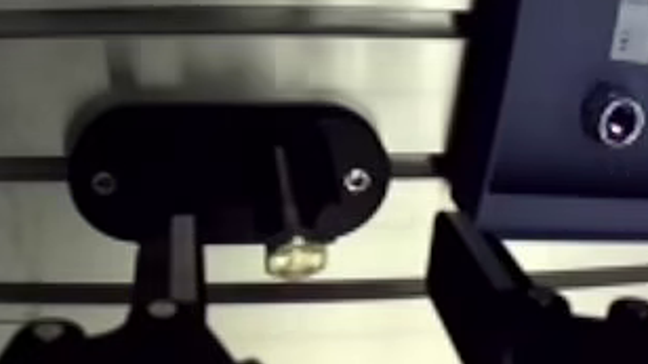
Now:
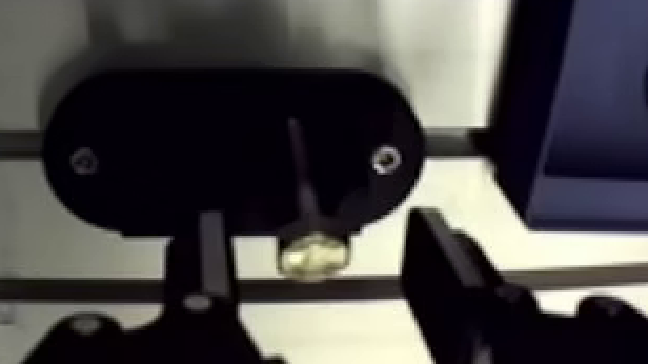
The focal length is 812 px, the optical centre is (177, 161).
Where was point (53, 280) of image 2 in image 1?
[79, 285]
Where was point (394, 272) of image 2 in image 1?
[366, 276]
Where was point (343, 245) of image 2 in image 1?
[320, 252]
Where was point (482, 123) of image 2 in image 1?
[440, 148]
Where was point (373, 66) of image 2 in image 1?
[346, 102]
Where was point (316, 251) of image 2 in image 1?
[297, 257]
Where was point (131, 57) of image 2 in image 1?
[144, 95]
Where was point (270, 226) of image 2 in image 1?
[261, 235]
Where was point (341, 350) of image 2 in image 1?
[322, 344]
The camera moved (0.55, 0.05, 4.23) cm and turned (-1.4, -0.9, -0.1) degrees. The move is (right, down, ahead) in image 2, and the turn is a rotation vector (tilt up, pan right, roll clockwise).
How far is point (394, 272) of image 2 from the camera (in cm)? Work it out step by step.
Match in image 1: (366, 276)
Lens distortion: too large to triangulate
Estimated depth ≈ 24.4 cm
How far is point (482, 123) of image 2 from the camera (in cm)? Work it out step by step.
Match in image 1: (440, 148)
Lens distortion: too large to triangulate
Estimated depth ≈ 22.0 cm
